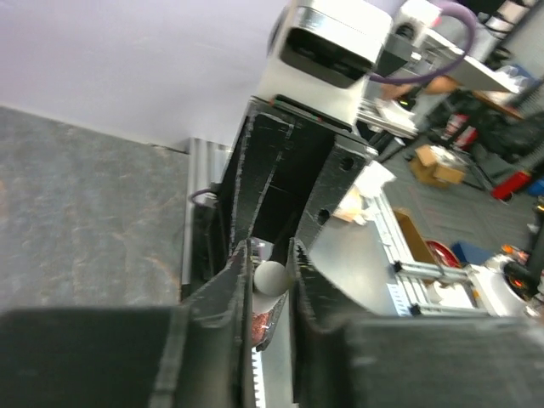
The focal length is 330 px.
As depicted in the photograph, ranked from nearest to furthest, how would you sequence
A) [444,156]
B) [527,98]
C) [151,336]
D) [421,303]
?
[151,336] → [421,303] → [444,156] → [527,98]

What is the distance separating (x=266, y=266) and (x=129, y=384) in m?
0.105

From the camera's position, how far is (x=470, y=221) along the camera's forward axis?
2.985 meters

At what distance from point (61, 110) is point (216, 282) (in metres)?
0.758

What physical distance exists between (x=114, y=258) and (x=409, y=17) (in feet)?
1.693

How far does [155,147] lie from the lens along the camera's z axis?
28.16 inches

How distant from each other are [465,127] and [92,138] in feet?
12.745

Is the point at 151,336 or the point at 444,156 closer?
the point at 151,336

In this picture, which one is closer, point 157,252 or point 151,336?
point 151,336

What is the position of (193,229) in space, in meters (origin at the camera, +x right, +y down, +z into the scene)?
(-0.155, 0.046, 0.620)

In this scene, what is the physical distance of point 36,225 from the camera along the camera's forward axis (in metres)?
0.500

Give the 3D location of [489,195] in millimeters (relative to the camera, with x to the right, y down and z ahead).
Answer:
(2334, -110, 3628)

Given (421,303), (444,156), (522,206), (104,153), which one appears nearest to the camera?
(104,153)

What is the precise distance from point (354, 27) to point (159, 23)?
1.861 ft

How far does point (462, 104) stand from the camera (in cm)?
369.8

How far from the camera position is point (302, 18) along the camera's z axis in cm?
13.6

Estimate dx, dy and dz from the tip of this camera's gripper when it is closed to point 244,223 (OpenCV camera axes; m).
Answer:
(-0.016, -0.008, 0.031)

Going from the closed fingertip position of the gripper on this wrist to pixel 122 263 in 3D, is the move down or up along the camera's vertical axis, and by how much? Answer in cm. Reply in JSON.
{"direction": "down", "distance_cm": 7.4}

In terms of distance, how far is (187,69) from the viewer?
657 millimetres

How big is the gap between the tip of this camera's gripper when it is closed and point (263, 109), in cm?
7.0

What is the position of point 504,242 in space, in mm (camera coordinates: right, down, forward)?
(2080, 343, 3013)

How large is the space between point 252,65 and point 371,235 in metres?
0.496

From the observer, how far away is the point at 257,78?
0.690 m

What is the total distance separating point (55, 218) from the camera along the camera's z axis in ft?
1.704

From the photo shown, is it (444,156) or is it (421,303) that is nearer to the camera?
(421,303)

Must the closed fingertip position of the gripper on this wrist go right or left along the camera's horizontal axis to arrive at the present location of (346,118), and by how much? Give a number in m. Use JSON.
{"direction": "right", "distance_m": 0.041}

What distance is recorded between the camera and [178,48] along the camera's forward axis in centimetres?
62.5
